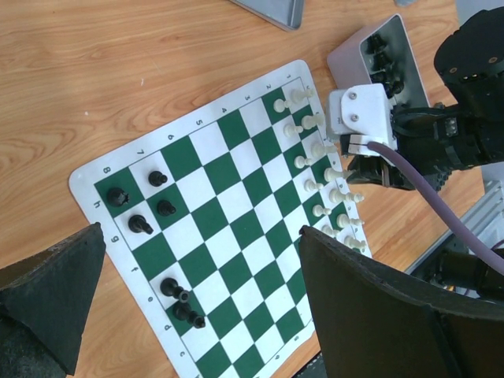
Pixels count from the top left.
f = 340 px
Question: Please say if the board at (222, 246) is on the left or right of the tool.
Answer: right

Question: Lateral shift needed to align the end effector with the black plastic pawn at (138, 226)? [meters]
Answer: 0.061 m to the left

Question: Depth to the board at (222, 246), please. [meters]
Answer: 0.385 m

